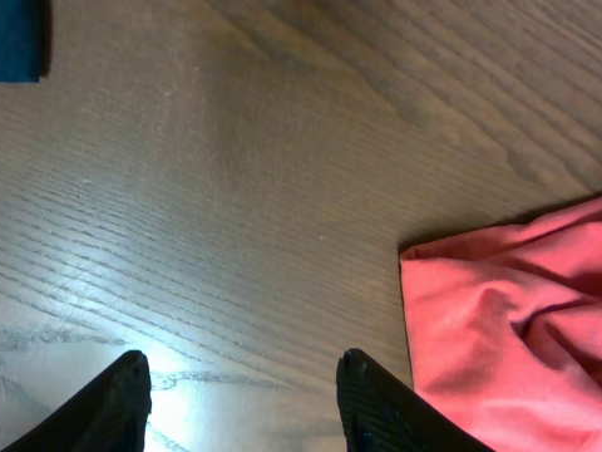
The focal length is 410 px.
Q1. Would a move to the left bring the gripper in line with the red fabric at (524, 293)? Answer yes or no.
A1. No.

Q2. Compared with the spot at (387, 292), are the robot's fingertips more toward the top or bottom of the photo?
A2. Bottom.

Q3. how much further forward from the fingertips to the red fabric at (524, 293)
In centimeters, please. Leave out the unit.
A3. 13.6

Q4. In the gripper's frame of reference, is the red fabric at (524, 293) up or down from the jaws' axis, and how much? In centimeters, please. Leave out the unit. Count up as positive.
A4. -7.5

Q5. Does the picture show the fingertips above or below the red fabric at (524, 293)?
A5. Below.

